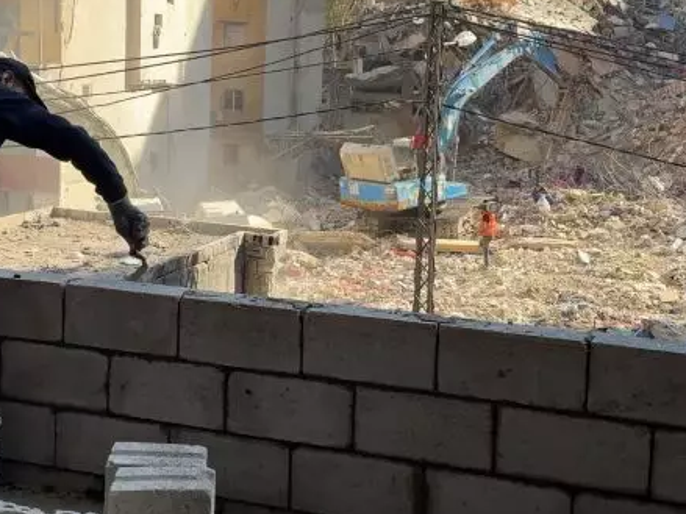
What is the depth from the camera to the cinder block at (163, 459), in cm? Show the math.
Opposite edges: (104, 471), (207, 450)
True size across the line of sight ≈ 29.8 cm
Size in the image = √((207 − 104)² + (471 − 450)²) = 105 px
Focal length ≈ 1000 px
Distance from the camera = focal length × true size ÷ size in the image = 1000 × 29.8 ÷ 105 = 283.8 cm
